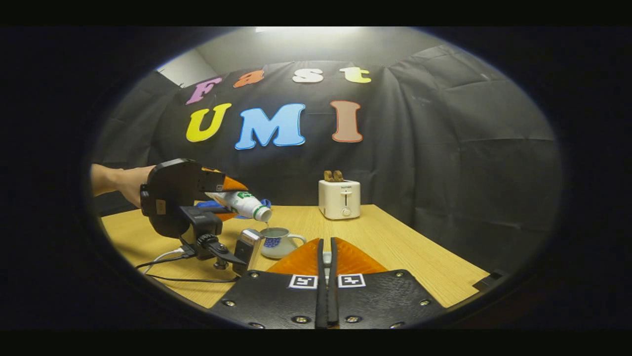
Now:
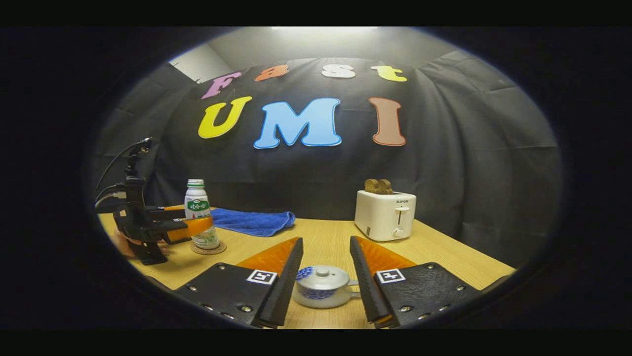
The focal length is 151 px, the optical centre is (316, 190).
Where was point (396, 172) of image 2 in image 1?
[354, 164]
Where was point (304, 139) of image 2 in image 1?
[275, 140]
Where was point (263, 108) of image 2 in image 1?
[241, 113]
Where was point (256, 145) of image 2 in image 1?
[236, 147]
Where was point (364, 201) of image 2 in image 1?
[322, 189]
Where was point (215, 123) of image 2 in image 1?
[201, 128]
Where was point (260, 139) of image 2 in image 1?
[240, 141]
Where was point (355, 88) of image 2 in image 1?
[321, 92]
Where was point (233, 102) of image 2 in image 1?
[215, 108]
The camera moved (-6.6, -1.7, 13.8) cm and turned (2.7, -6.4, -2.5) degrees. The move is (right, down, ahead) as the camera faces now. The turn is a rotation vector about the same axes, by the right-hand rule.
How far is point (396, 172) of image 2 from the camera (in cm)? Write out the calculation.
Match in image 1: (354, 164)
Lens distortion: too large to triangulate
Depth by eye ~ 56.2 cm
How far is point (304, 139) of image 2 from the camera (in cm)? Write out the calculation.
Match in image 1: (275, 140)
Lens distortion: too large to triangulate
Depth by eye ~ 58.5 cm
